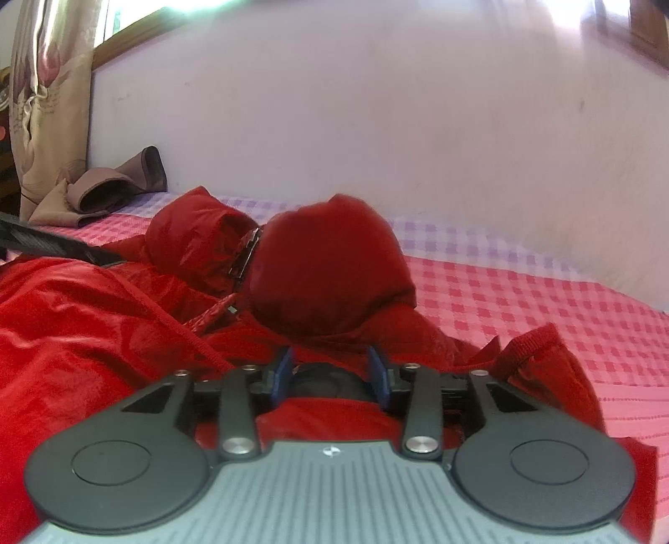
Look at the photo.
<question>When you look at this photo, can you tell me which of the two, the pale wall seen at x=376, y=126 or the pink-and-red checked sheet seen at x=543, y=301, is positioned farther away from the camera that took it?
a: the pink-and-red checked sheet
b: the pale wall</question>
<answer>b</answer>
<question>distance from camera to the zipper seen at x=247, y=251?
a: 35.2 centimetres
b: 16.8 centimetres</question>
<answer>b</answer>
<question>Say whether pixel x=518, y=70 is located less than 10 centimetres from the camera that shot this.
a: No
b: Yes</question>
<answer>a</answer>
